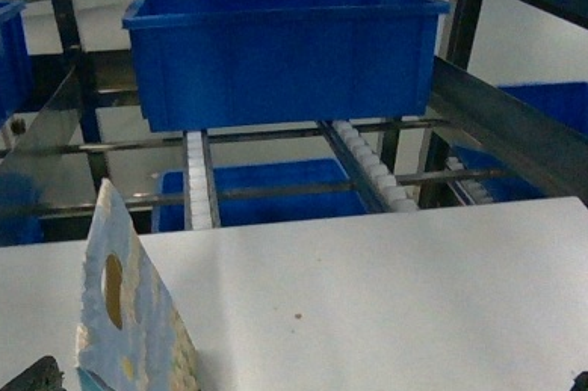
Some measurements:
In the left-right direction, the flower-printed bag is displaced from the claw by 2.9 inches left.
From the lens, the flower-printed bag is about 11.5 inches away.
